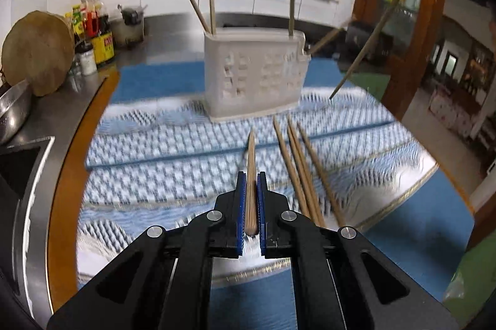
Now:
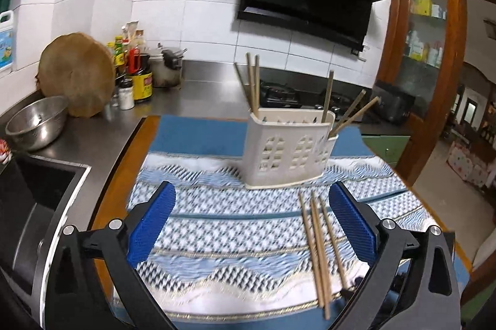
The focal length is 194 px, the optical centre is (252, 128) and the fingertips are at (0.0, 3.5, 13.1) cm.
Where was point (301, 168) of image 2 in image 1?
[272, 92]
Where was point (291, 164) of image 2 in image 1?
[259, 88]
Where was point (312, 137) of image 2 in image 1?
[280, 54]
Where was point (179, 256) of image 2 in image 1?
[139, 209]
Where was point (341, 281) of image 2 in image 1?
[337, 223]
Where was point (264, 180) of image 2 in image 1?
[230, 109]
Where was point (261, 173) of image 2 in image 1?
[226, 101]
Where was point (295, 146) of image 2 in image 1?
[262, 66]
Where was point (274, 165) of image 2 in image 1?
[239, 90]
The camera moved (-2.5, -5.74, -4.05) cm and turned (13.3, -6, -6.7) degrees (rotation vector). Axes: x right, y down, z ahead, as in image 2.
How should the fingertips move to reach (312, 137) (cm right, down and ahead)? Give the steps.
In image 1: (280, 54)
Lens distortion: too large to triangulate
Depth by eye ≈ 34.1 cm
Right of the camera ≈ 11.0 cm
Down from the camera ≈ 1.5 cm
From the fingertips = (right, down, depth) − fingertips = (11.0, 1.5, 34.1) − (0.0, 3.5, 13.1) = (11.0, -2.0, 21.0) cm
Between the fingers? no
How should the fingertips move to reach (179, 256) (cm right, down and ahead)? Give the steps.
In image 1: (139, 209)
Lens distortion: too large to triangulate
Depth by eye ≈ 21.4 cm
Right of the camera ≈ -10.1 cm
Down from the camera ≈ 17.9 cm
From the fingertips = (right, down, depth) − fingertips = (-10.1, 17.9, 21.4) − (0.0, 3.5, 13.1) = (-10.1, 14.4, 8.3) cm
Between the fingers? no
